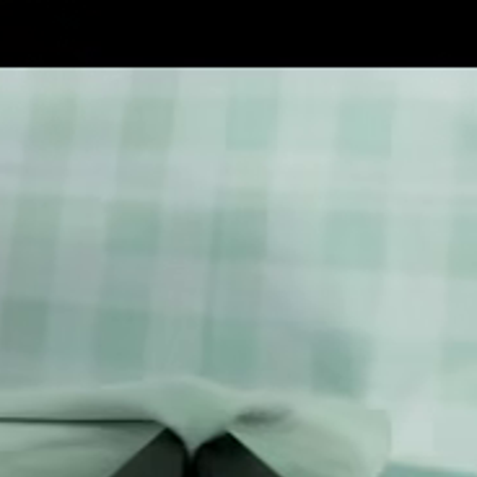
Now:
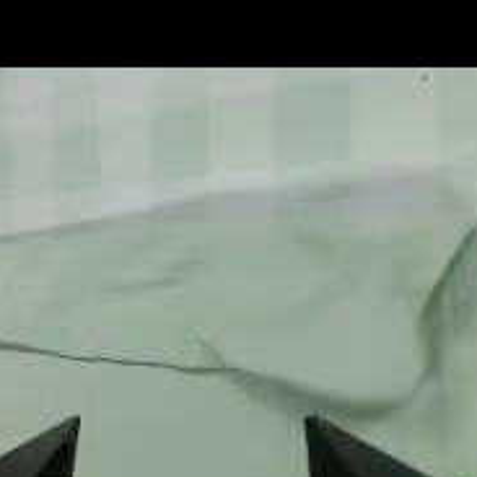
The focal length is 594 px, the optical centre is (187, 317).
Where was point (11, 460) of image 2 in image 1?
on the gripper
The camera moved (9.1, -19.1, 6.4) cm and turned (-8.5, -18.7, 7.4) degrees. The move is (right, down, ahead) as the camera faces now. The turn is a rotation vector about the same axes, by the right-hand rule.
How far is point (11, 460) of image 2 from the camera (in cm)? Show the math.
Match in image 1: it moves with the camera, so can't triangulate
Estimated depth ~ 15.5 cm
